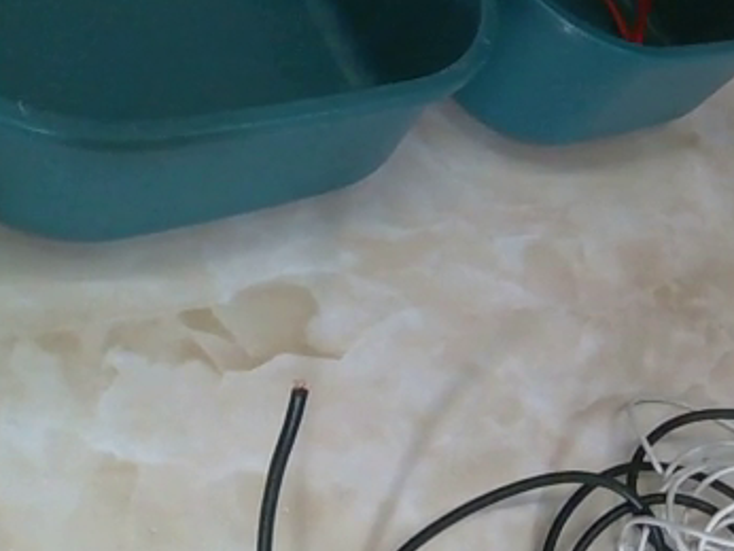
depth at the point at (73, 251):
24 cm
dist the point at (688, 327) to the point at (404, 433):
13 cm
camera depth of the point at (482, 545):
23 cm
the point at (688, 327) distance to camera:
30 cm
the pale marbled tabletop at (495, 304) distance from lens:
27 cm
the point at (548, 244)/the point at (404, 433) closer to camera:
the point at (404, 433)
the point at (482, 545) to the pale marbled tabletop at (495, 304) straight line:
8 cm
